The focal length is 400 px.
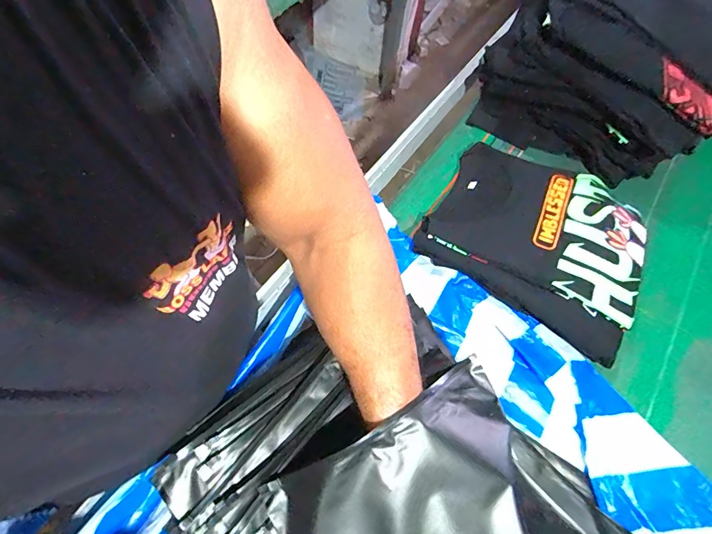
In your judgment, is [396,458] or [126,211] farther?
[396,458]

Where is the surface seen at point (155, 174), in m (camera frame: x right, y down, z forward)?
(-0.095, -0.044, 0.187)

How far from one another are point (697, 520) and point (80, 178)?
0.603 meters

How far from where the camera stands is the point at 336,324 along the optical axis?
1.127 feet

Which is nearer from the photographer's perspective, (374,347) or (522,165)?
(374,347)

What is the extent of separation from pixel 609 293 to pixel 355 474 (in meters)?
0.380

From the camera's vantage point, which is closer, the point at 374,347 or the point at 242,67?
the point at 242,67

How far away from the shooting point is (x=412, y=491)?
0.345 metres

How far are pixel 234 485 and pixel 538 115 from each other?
0.647 m

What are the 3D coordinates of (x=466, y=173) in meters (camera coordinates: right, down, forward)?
(0.170, -0.144, 0.607)

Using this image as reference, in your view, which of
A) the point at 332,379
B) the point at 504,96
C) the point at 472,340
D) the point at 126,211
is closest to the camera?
the point at 126,211

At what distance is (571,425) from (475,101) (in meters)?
0.515

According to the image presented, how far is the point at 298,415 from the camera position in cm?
38.7

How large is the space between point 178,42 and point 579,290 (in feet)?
1.595

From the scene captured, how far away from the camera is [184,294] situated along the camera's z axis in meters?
0.263

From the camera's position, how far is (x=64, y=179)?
159mm

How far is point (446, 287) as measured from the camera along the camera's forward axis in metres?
0.533

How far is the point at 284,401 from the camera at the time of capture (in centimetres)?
39.6

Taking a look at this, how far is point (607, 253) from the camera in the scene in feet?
1.705

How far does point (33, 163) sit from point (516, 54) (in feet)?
2.000

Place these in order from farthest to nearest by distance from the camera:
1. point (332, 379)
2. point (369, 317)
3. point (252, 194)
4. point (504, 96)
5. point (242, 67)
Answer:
point (504, 96) > point (332, 379) > point (369, 317) > point (252, 194) > point (242, 67)

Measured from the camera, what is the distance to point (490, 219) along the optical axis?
1.807ft

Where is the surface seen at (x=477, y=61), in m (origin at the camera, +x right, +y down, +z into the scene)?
(0.201, -0.340, 0.657)
